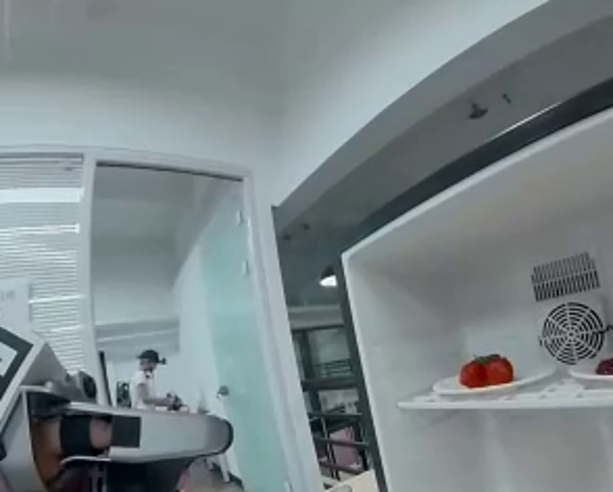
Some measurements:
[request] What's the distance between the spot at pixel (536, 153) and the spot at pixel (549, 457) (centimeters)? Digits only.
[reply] 36.7
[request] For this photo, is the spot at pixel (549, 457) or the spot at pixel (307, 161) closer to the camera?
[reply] spot at pixel (549, 457)
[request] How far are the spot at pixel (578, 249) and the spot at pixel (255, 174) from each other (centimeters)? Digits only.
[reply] 185.0
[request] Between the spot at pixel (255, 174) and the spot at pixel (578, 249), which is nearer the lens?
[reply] spot at pixel (578, 249)
